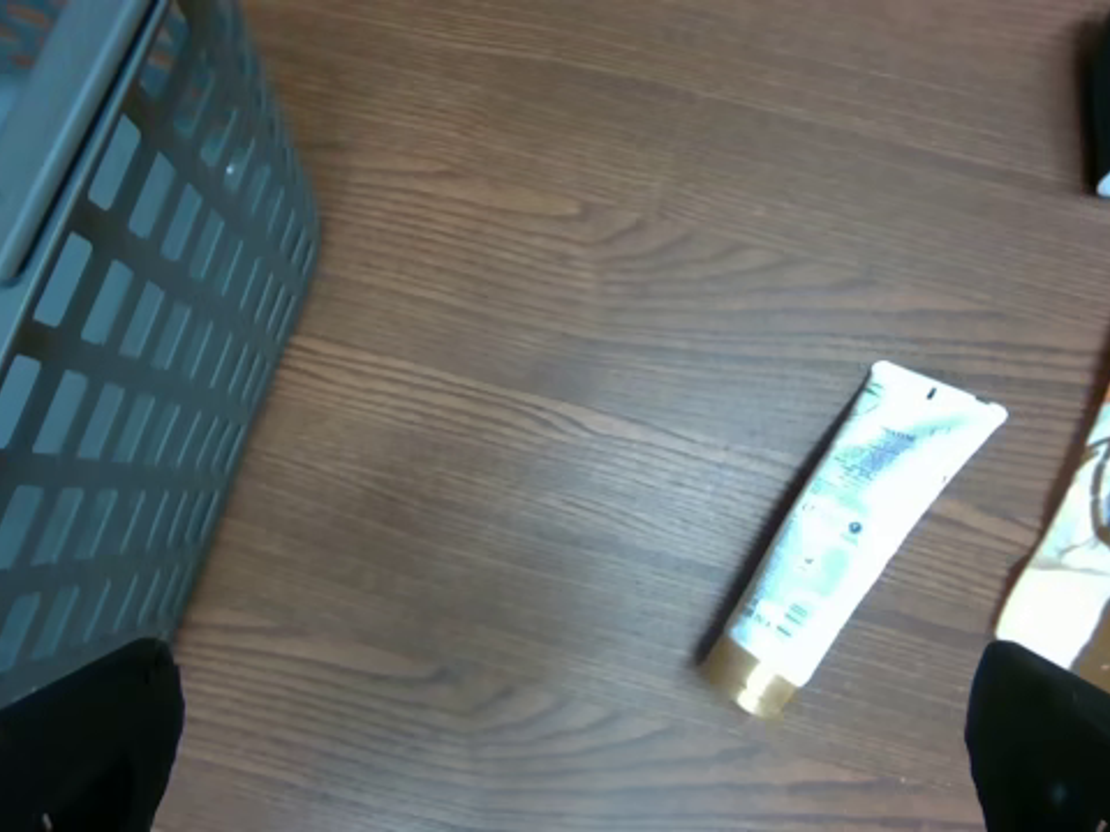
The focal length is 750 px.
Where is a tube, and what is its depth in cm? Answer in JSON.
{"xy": [919, 426], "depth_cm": 41.0}
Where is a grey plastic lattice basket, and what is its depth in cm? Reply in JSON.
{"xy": [70, 204], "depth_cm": 19.0}
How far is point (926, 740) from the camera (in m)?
0.420
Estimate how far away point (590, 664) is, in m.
0.424
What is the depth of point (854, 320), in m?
0.455
